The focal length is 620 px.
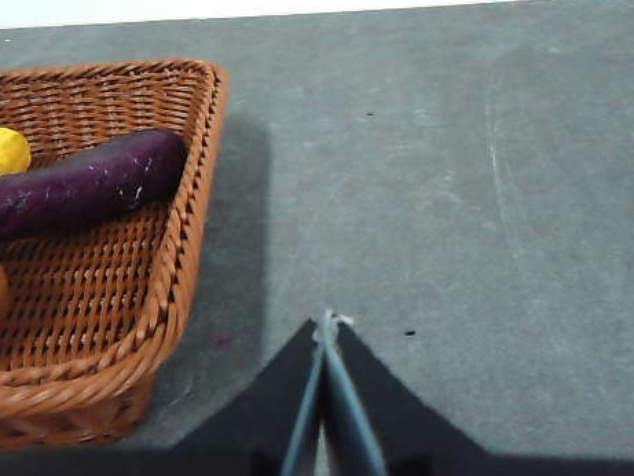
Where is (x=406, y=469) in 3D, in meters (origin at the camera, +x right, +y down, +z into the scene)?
(0.009, 0.024, 0.066)

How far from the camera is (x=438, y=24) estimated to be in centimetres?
64.9

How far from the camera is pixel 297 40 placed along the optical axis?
0.625m

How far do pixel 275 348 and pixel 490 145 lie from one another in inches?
9.23

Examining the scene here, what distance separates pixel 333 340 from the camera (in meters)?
0.117

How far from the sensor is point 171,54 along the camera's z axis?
1.982ft

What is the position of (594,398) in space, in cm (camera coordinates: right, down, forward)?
(11.4, 6.6, 25.6)

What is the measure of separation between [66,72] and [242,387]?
25.8 cm

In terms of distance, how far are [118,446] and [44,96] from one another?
261 mm

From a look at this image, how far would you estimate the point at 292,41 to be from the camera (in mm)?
622

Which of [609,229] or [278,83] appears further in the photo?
[278,83]

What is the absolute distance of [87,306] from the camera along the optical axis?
1.008 ft

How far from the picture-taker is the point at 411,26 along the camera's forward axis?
644mm

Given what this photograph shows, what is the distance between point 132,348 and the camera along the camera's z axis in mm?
215

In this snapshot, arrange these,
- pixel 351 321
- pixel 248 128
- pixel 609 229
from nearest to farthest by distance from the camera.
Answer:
1. pixel 351 321
2. pixel 609 229
3. pixel 248 128

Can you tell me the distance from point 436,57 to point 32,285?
40.9 centimetres

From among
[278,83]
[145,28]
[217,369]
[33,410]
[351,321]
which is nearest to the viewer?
[33,410]

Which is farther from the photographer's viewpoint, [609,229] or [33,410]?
[609,229]

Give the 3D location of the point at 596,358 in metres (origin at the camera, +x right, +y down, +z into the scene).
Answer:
(0.123, 0.053, 0.273)

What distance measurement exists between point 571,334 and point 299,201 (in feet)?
0.573

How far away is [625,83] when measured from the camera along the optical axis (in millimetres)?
503

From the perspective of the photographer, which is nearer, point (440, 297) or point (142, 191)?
point (440, 297)

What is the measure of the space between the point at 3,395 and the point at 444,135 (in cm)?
33.6
